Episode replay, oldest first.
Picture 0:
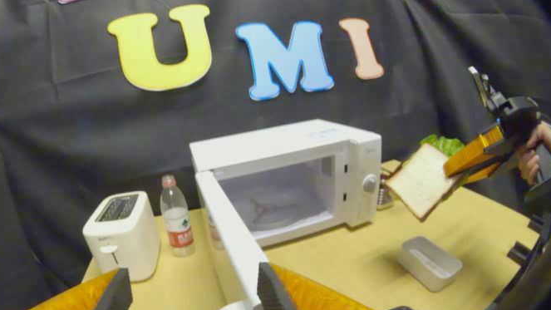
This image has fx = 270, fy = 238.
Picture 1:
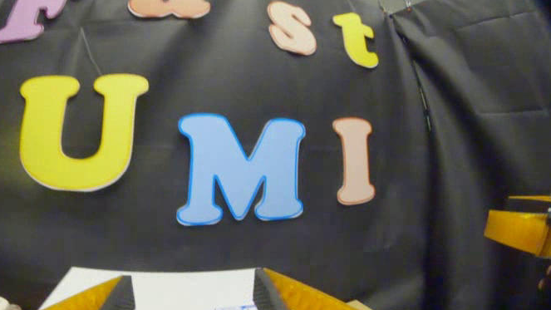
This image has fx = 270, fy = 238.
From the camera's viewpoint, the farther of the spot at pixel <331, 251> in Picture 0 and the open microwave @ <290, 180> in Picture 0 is the open microwave @ <290, 180> in Picture 0.
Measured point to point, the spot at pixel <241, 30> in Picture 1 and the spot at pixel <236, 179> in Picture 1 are fifty-three centimetres apart.
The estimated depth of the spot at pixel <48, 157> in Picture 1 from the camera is forty-five centimetres.
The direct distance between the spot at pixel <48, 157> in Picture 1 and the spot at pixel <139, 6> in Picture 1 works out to fifty-eight centimetres.
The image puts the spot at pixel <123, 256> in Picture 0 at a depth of forty-four centimetres.
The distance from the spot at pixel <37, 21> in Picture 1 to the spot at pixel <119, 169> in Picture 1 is sixty-one centimetres.
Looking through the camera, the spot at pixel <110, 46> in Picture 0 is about sixty-seven centimetres away.
